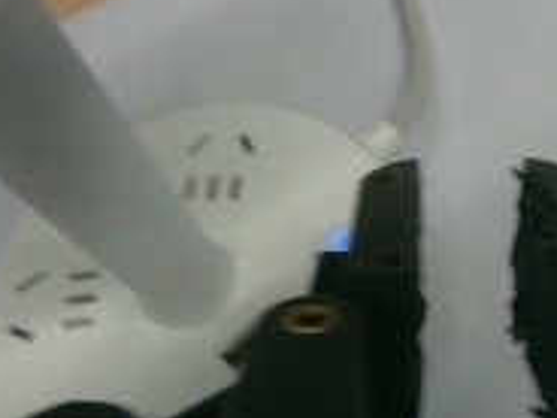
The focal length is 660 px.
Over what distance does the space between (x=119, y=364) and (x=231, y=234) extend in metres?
0.040

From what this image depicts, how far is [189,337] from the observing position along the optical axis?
0.539ft

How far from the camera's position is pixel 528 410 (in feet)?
0.531

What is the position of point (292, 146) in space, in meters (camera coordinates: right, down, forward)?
(0.004, -0.017, 0.184)

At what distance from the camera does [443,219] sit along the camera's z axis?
195mm

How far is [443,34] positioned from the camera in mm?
230

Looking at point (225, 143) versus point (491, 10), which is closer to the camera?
point (225, 143)

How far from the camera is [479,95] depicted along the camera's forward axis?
213mm

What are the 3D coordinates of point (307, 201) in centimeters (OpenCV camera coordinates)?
(0.8, -0.2, 17.5)

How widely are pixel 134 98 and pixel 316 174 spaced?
0.325ft

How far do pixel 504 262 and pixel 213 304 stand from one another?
82mm

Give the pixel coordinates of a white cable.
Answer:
(413, 28)

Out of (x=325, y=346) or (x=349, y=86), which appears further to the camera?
(x=349, y=86)

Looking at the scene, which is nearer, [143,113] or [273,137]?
[273,137]

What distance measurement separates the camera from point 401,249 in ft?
0.274

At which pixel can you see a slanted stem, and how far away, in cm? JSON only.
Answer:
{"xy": [74, 168], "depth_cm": 11.5}

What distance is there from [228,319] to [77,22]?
0.543ft

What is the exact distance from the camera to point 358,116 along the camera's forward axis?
0.725 ft

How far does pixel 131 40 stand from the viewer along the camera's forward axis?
0.265 m
